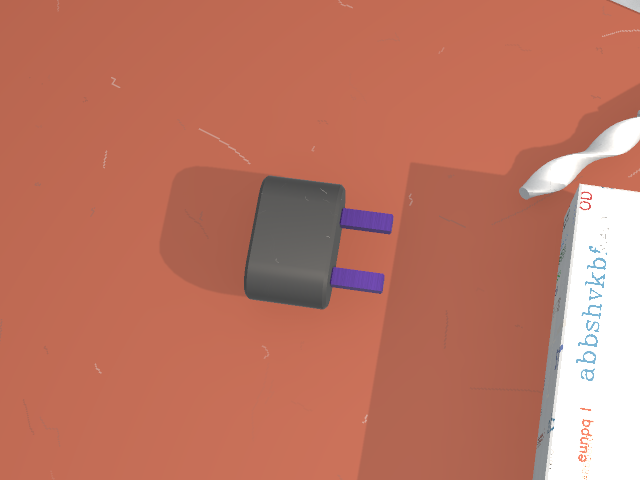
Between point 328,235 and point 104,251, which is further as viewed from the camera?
point 104,251

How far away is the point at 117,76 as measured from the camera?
414mm

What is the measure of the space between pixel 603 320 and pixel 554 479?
52 mm

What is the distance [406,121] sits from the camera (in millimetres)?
400

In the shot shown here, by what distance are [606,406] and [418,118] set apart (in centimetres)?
13.2

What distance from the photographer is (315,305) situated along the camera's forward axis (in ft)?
1.20

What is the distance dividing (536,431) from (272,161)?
0.14 metres

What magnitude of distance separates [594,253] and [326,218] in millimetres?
90

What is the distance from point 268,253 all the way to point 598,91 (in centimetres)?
14.0

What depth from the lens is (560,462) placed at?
0.32 m

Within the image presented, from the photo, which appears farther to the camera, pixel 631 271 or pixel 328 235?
pixel 328 235

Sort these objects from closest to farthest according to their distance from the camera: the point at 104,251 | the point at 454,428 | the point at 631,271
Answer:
the point at 631,271
the point at 454,428
the point at 104,251

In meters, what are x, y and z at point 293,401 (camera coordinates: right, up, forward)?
(-0.009, -0.056, 0.371)

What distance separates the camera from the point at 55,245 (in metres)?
0.40

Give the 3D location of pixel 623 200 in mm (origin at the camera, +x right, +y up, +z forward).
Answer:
(99, 13, 346)

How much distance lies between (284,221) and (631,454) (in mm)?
136

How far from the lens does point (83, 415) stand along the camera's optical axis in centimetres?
37.5

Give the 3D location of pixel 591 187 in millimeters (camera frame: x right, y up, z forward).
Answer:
(89, 17, 348)

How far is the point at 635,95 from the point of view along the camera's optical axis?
0.40 meters

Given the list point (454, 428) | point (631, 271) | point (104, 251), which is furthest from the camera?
point (104, 251)

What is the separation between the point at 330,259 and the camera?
1.191 ft

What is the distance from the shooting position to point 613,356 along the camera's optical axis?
0.33 m
